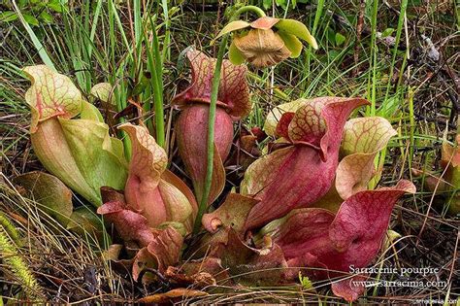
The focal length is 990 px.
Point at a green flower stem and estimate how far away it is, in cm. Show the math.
Pixel: (213, 116)
Opposite edges: (193, 232), (238, 9)
Apparent size = √((238 − 193)² + (232 − 9)²) = 227 px
True size ≈ 19.6 cm
Distance = focal length × true size / apparent size = 990 × 19.6 / 227 = 85.5 cm
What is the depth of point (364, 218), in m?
0.820
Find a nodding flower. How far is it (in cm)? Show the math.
Pixel: (266, 41)
Opposite edges: (217, 37), (313, 37)
Apparent size = 313 − 217 = 96 px
True size ≈ 7.4 cm
Distance = focal length × true size / apparent size = 990 × 7.4 / 96 = 76.3 cm
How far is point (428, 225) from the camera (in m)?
0.959
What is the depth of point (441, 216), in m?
0.978
